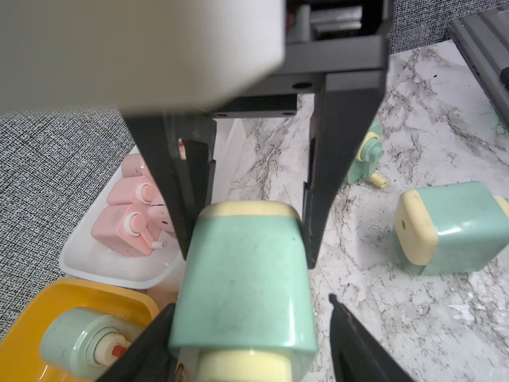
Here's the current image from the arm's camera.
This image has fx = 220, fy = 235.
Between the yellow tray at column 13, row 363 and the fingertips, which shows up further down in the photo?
the yellow tray at column 13, row 363

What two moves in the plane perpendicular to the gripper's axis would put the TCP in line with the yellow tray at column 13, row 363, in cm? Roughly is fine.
left by 31 cm and down by 23 cm

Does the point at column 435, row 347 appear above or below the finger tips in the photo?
below

